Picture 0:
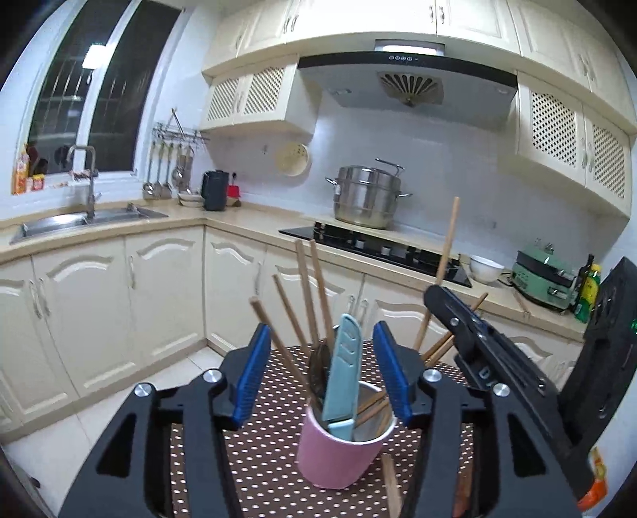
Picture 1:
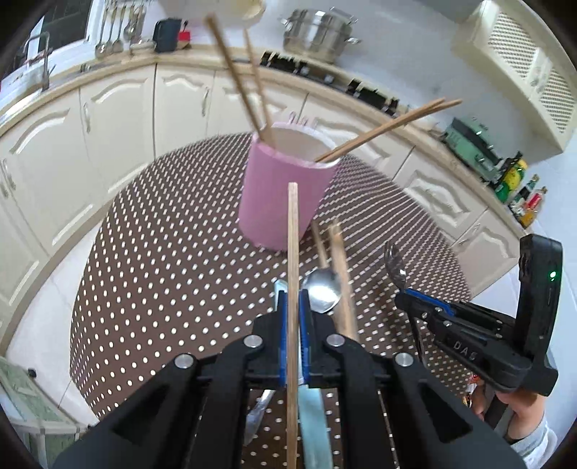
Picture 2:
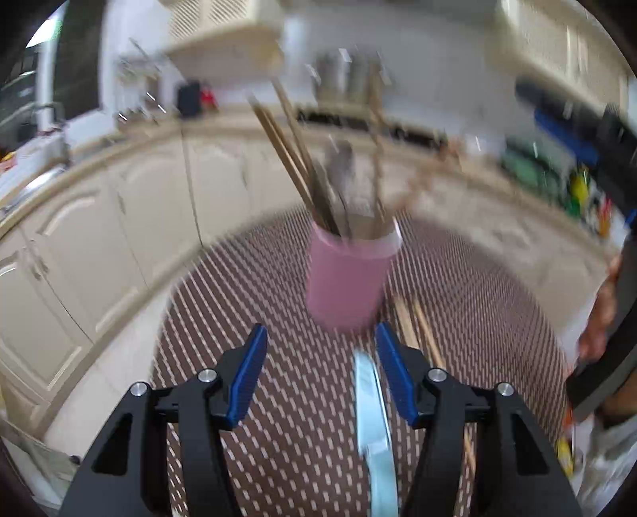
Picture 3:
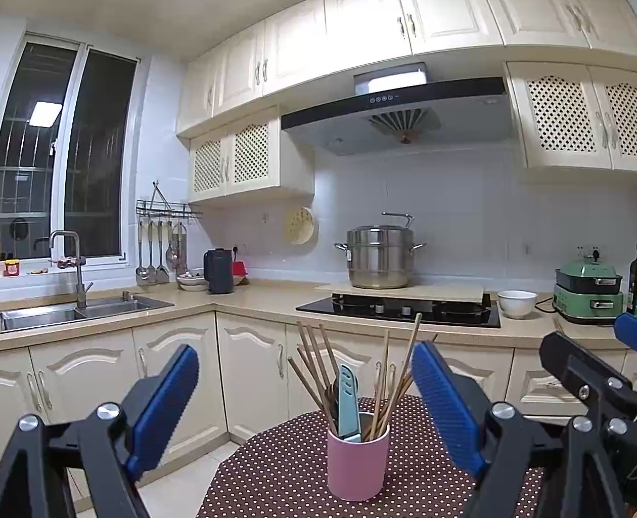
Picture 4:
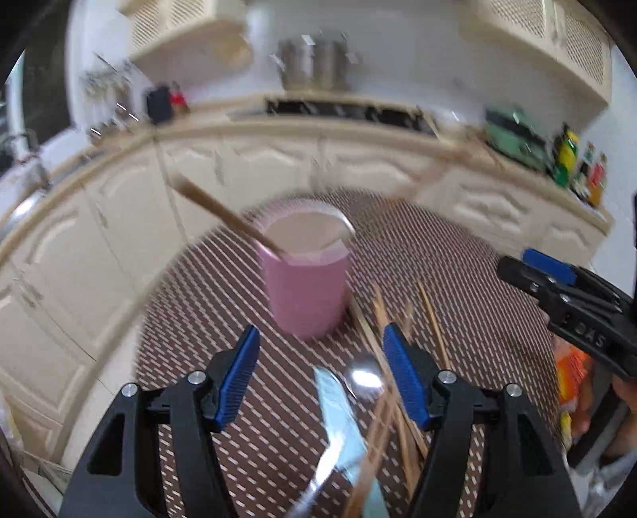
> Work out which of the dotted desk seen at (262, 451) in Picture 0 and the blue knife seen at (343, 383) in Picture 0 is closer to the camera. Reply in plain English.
The closer one is the blue knife.
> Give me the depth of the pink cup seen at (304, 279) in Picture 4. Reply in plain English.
0.20 m.
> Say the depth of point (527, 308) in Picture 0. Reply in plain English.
Around 0.58 m.
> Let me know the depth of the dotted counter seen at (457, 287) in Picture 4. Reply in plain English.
Estimated at 0.31 m.
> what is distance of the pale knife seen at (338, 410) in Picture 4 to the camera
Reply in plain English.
I'd estimate 0.19 m.
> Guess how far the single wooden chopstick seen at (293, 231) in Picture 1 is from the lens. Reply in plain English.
0.13 m.
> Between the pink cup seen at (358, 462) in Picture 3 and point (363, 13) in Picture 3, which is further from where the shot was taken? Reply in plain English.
That would be point (363, 13) in Picture 3.
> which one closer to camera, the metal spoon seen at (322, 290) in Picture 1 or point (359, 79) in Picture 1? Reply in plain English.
The closer one is the metal spoon seen at (322, 290) in Picture 1.
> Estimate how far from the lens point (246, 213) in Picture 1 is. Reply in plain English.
That's 0.22 m.
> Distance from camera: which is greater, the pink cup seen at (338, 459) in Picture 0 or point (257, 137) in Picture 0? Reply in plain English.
Point (257, 137) in Picture 0 is the more distant one.
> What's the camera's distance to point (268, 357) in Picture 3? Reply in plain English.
1.20 m or so.
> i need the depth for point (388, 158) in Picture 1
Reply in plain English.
Close to 0.69 m.
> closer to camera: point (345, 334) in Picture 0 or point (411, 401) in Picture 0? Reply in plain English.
Point (411, 401) in Picture 0.
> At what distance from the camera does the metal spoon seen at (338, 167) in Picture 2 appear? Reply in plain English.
The camera is 0.19 m from the metal spoon seen at (338, 167) in Picture 2.
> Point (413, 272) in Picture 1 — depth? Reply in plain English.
Approximately 0.29 m.
